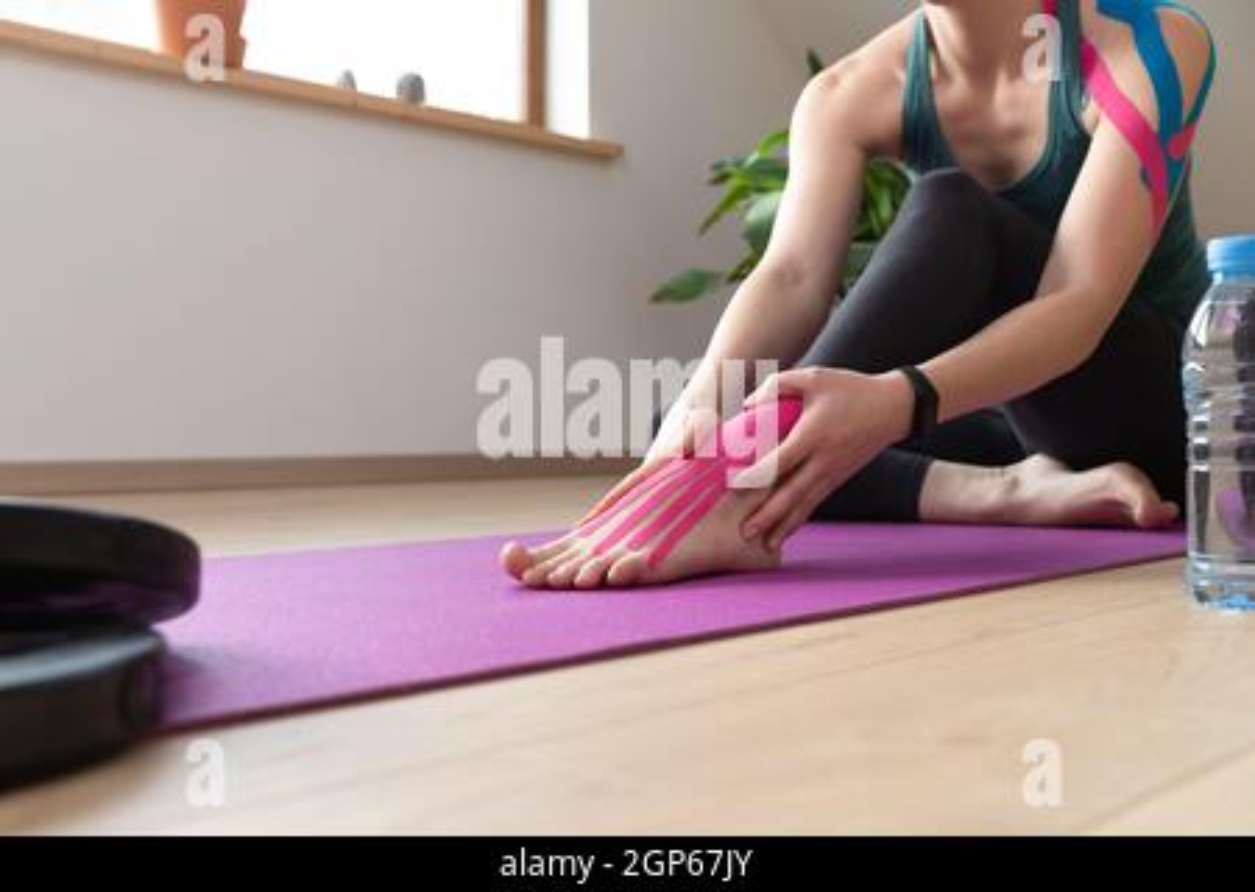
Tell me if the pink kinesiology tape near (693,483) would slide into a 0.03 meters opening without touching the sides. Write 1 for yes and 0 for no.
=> 0
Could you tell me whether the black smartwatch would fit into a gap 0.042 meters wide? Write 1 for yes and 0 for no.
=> 1
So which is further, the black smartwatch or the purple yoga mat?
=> the black smartwatch
